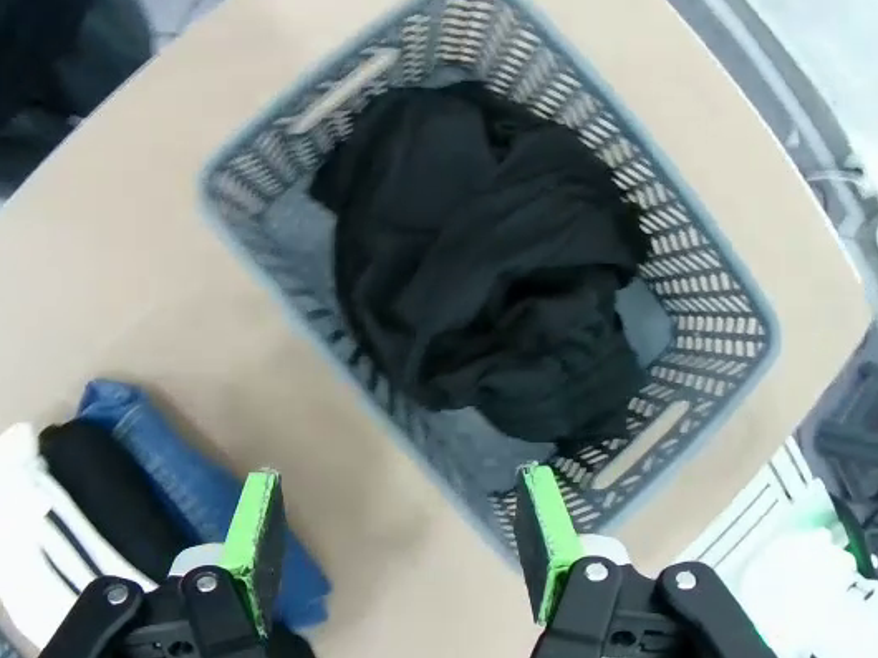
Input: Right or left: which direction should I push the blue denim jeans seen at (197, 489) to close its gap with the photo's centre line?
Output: Right.
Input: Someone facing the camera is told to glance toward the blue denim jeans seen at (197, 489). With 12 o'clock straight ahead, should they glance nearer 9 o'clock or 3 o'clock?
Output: 3 o'clock.
